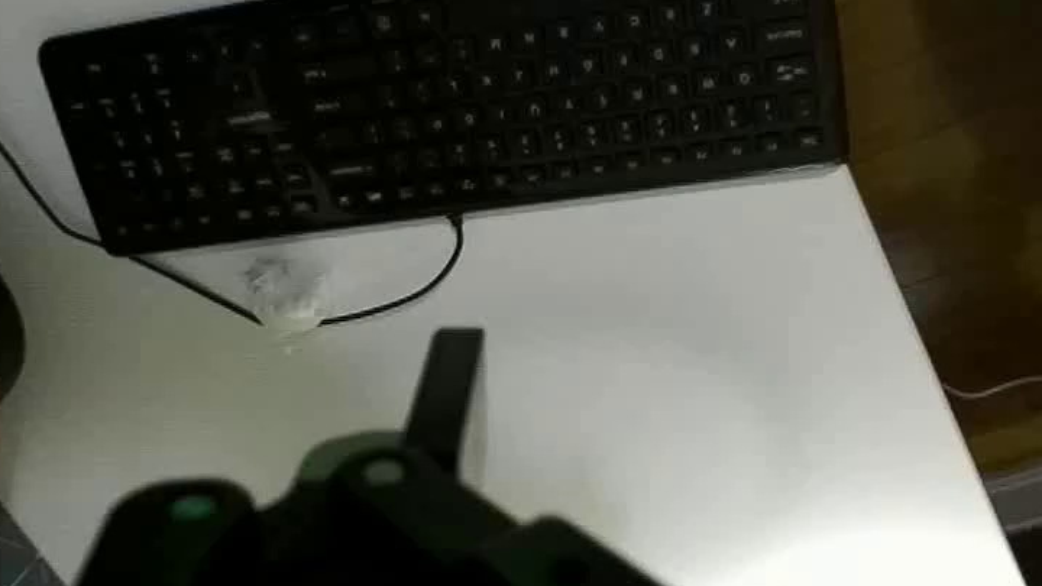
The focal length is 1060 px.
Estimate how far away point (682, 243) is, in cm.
62.0
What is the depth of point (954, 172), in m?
1.356
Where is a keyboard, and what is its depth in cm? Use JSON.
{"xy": [605, 65], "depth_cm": 56.2}
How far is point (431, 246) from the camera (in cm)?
64.9
